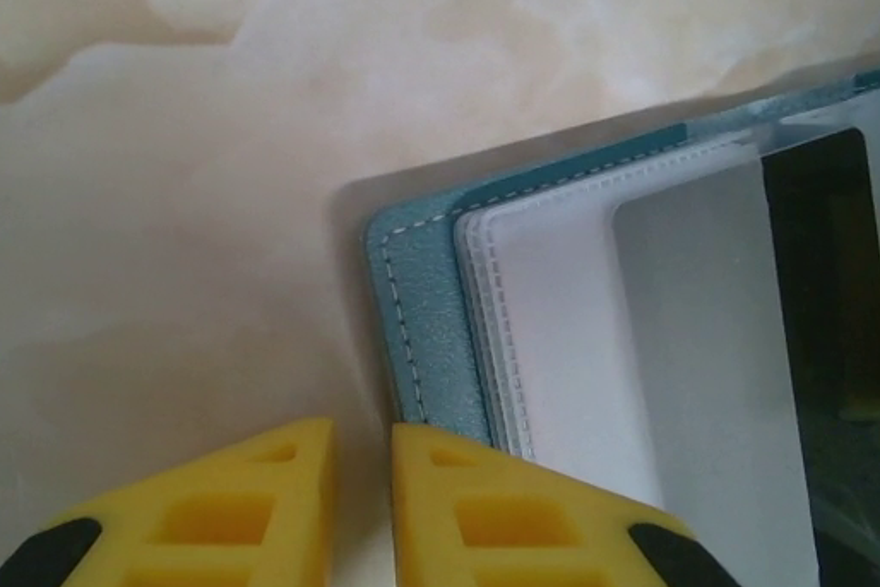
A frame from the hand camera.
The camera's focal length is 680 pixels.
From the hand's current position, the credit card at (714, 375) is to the right.
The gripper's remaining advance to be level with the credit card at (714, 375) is 1.6 centimeters.
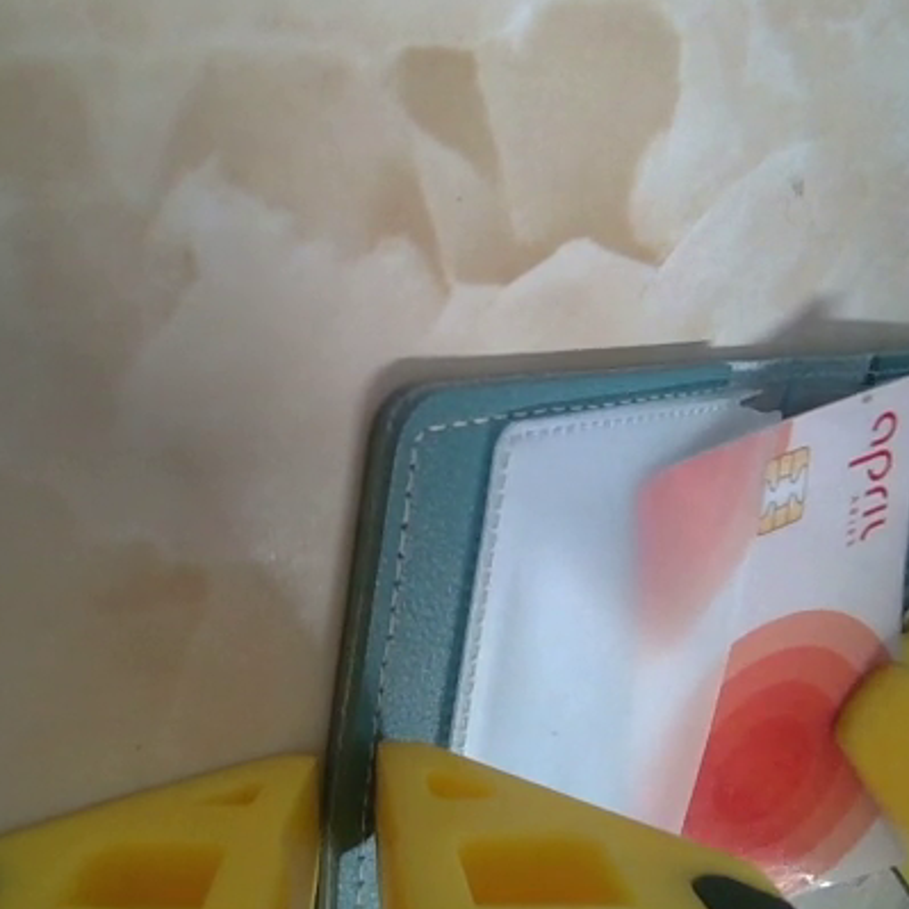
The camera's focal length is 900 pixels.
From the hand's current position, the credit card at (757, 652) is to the right.
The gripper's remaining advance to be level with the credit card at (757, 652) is 3.5 centimeters.
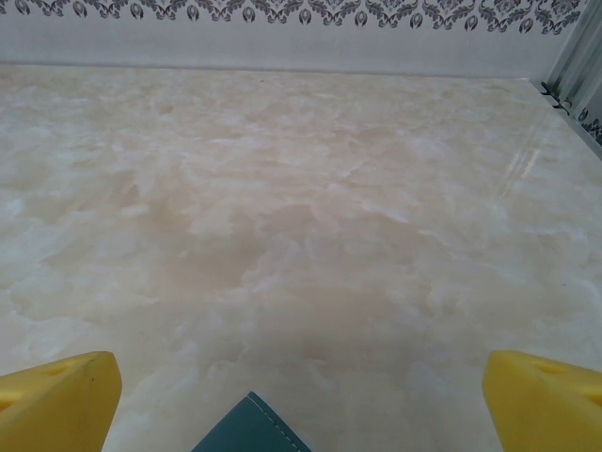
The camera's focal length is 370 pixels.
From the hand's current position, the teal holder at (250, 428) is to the left.
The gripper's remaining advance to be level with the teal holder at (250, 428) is 2.7 centimeters.
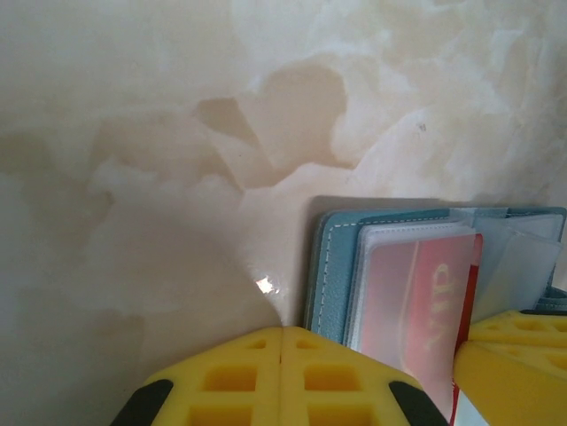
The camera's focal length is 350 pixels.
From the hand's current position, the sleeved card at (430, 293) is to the right.
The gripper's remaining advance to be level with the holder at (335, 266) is 0.6 centimeters.
